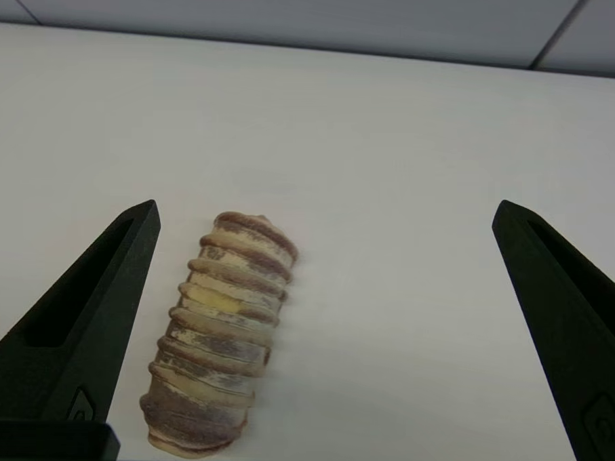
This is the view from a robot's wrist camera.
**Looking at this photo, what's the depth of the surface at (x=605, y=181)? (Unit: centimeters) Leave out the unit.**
33.0

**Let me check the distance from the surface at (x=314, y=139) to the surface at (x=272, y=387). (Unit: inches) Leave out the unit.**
7.4

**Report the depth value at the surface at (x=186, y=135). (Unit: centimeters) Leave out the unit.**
35.3

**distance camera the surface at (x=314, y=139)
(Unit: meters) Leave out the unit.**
0.347

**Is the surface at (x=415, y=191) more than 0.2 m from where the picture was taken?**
Yes.

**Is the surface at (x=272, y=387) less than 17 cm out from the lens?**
No.

